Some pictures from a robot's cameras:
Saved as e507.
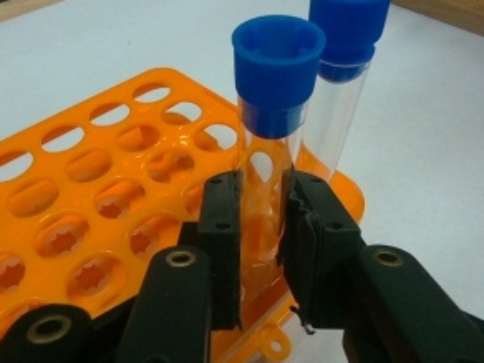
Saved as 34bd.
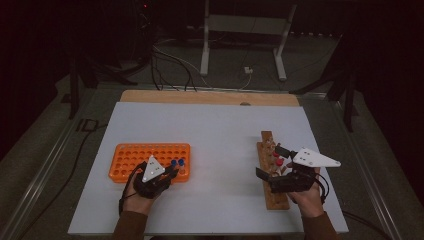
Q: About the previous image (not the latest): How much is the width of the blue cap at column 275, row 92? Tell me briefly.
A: Roughly 13 mm.
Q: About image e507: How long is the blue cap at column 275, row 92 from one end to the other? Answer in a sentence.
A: I'd put the blue cap at column 275, row 92 at 21 mm.
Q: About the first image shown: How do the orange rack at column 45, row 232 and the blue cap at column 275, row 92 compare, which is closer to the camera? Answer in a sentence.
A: The blue cap is in front.
